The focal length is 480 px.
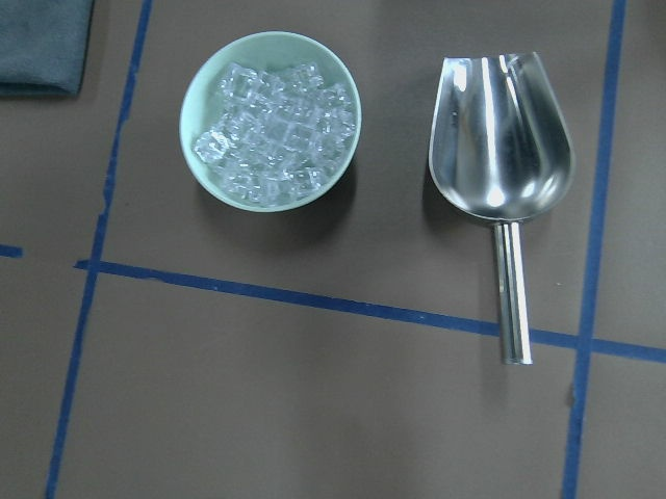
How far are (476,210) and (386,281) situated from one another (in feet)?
0.29

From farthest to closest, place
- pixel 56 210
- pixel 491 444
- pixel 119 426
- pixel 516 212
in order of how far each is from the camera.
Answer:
pixel 56 210
pixel 119 426
pixel 491 444
pixel 516 212

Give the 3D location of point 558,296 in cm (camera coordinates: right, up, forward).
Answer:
(16.7, -3.7, 36.0)

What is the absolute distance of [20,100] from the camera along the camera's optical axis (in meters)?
0.45

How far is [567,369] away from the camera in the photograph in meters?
0.35

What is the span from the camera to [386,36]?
402 mm

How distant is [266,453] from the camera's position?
378 mm

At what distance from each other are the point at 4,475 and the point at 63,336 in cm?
12.8

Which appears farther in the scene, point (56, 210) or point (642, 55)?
point (56, 210)

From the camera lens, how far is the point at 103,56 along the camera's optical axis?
0.44 meters

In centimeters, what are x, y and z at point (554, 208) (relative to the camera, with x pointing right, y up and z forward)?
(16.8, 3.0, 36.7)

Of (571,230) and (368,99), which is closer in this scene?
(571,230)

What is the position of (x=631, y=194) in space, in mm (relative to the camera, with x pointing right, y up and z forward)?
(223, 40, 361)

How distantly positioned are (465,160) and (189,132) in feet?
0.68

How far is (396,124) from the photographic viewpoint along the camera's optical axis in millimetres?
392

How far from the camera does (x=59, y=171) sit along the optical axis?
0.43 metres

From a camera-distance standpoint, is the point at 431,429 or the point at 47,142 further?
the point at 47,142

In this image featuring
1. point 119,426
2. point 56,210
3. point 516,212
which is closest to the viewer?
point 516,212

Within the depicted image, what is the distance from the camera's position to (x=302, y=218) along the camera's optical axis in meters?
0.40

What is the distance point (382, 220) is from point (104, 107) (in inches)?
10.68

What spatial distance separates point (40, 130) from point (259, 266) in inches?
9.70

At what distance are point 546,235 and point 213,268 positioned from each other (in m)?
0.27

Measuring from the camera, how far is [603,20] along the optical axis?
0.38m
